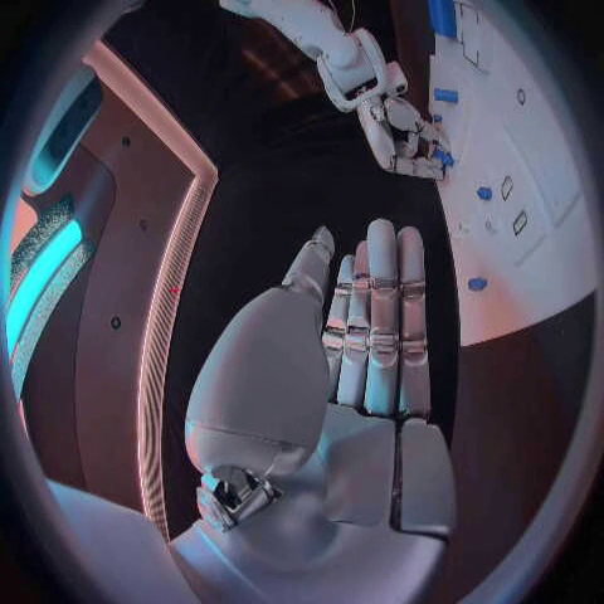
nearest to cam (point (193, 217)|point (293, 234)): Point (293, 234)
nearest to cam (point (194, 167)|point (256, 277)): Point (256, 277)
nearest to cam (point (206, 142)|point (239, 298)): Point (239, 298)
